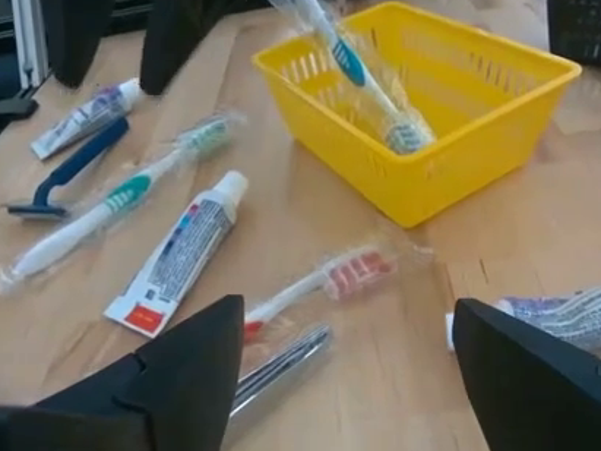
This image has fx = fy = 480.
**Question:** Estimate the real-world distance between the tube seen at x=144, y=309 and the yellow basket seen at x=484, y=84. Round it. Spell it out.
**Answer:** twenty-three centimetres

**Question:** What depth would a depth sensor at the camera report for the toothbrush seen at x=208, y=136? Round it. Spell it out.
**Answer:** thirty-two centimetres

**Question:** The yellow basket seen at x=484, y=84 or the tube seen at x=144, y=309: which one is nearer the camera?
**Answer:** the tube

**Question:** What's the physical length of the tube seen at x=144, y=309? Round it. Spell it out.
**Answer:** ten centimetres

